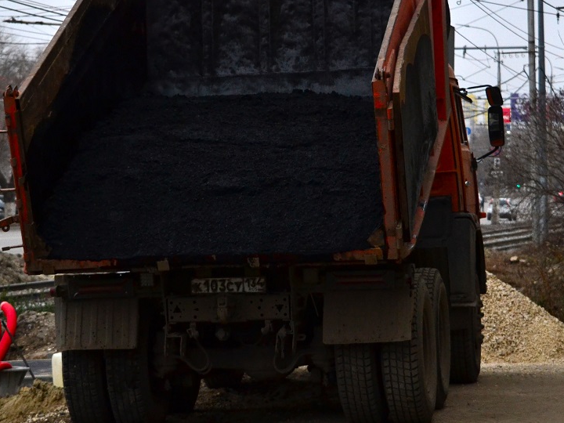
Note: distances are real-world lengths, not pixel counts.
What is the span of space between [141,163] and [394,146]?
179 cm

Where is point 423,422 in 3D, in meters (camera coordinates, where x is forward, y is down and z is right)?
(7.60, 1.34, 0.90)

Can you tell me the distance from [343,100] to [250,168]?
48.2 inches

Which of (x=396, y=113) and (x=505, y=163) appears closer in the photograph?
(x=396, y=113)

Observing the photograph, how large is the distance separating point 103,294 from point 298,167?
145cm

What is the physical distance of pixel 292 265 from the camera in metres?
7.03

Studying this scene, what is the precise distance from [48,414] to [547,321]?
6.87 metres

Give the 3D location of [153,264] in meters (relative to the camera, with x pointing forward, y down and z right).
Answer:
(6.96, 0.31, -0.75)

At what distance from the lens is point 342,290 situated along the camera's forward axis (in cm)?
725

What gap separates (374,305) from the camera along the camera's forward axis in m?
7.24

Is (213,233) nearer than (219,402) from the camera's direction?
Yes

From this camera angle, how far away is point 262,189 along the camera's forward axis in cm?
719

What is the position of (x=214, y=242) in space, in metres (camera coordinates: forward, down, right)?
(6.89, 0.18, -0.39)

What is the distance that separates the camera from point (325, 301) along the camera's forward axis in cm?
728

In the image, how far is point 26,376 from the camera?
10.2m

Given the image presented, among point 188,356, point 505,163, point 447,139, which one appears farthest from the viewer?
point 505,163

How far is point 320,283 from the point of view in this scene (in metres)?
7.28

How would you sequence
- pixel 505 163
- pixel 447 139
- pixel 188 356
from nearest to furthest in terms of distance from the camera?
pixel 188 356 → pixel 447 139 → pixel 505 163

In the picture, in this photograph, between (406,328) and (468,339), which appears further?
(468,339)

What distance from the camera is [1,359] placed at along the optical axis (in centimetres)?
1065

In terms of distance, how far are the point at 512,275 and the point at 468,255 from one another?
38.5ft

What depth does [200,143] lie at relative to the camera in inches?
307

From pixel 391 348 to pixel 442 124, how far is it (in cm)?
192
